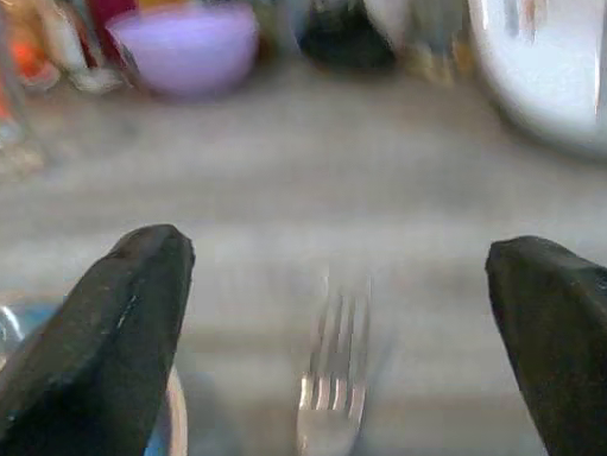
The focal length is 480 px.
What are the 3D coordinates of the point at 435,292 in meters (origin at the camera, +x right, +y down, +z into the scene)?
(0.060, 0.029, 0.220)

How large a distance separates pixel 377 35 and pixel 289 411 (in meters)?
0.406

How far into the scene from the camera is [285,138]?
0.378 m

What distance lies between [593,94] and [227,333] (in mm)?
259

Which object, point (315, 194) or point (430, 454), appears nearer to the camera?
point (430, 454)

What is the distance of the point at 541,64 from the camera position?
0.304 meters

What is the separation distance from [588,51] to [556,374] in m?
0.290

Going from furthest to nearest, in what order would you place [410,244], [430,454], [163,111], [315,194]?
[163,111], [315,194], [410,244], [430,454]

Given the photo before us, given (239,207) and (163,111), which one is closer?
(239,207)

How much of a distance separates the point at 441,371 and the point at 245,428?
76 millimetres

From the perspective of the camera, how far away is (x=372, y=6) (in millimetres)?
489

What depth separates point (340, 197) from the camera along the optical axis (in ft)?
0.974

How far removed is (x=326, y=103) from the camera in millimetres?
438

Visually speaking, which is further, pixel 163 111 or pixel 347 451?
pixel 163 111

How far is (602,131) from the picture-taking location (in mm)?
291

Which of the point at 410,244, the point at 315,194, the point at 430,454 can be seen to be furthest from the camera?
the point at 315,194

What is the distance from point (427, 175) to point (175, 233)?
0.815 feet

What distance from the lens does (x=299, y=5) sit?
526mm

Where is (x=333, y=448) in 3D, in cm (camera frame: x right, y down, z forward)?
(1.0, 7.3, 15.8)

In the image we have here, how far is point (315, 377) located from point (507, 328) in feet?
0.332

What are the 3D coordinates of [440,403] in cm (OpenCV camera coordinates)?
(4.8, 6.2, 17.1)

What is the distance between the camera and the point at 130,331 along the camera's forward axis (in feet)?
0.221

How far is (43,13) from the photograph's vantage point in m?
0.509
